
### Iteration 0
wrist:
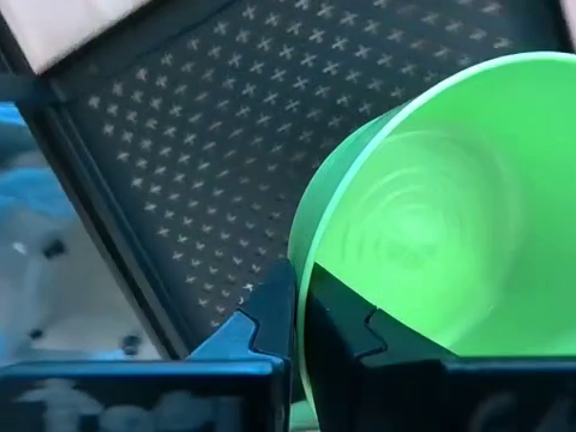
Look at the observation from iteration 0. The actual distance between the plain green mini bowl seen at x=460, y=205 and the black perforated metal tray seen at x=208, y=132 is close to 5.0 in.
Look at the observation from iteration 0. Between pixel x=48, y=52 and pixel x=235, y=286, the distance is 6.4 in.

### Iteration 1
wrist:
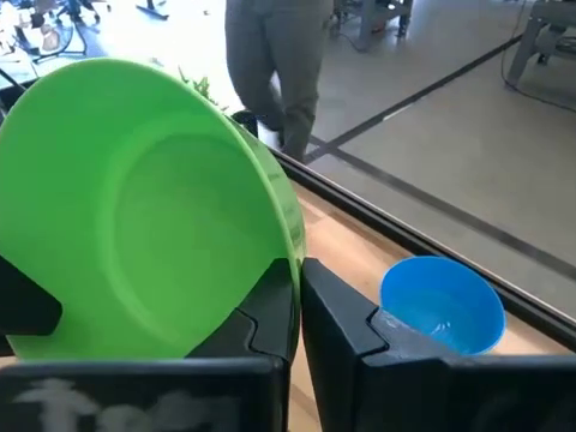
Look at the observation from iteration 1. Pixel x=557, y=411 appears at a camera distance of 1.5 in.

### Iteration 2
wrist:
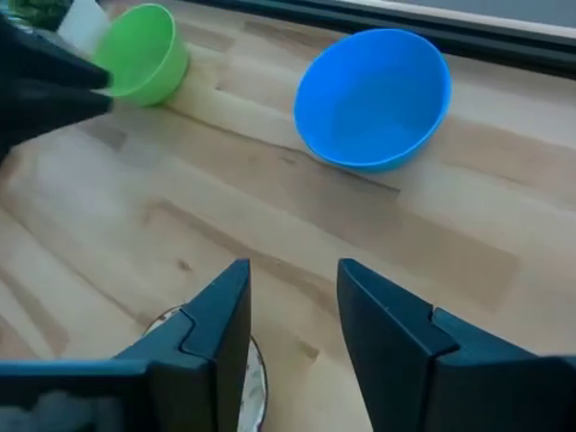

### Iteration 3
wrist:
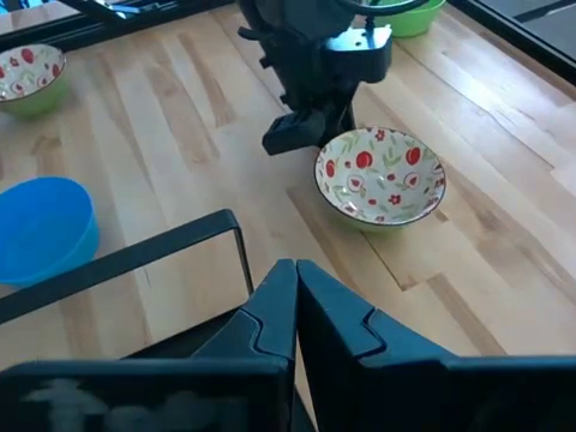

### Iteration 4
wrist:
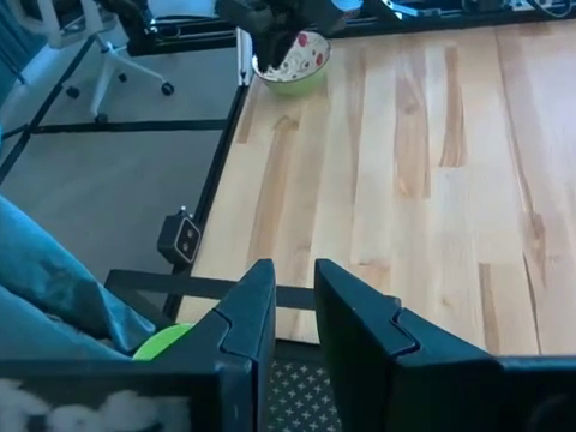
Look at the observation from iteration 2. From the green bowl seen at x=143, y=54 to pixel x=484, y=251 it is 17.3 in.
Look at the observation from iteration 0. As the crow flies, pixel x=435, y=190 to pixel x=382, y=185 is 0.8 in.
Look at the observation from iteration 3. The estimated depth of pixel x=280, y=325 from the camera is 2.7 in.
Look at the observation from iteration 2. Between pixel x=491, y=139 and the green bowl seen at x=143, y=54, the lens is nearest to pixel x=491, y=139.
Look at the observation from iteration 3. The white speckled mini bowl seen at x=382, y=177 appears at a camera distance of 16.5 in.
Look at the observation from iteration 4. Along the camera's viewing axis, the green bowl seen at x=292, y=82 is 22.4 in out.
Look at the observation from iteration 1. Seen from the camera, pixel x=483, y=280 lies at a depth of 16.5 in.
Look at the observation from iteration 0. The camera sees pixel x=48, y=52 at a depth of 7.8 in.
